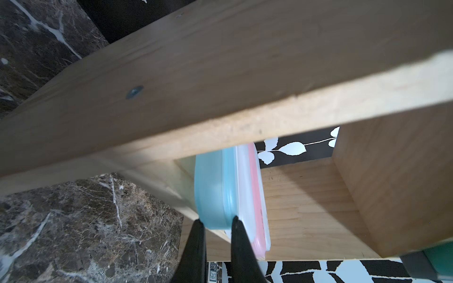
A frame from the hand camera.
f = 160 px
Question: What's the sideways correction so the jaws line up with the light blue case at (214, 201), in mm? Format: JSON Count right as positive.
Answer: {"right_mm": -4}

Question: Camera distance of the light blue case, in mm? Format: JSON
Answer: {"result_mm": 91}

